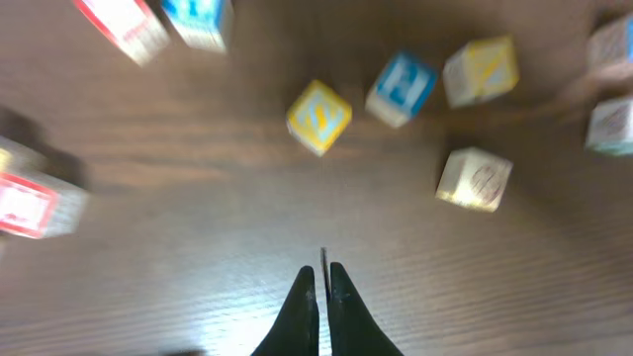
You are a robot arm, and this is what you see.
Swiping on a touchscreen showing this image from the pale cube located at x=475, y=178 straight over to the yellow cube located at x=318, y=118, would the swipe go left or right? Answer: left
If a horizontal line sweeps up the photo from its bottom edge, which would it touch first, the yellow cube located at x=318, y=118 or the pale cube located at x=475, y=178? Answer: the pale cube
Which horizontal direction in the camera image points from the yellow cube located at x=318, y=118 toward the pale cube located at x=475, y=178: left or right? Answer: right
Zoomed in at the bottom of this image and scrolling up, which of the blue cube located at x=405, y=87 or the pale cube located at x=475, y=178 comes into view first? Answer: the pale cube
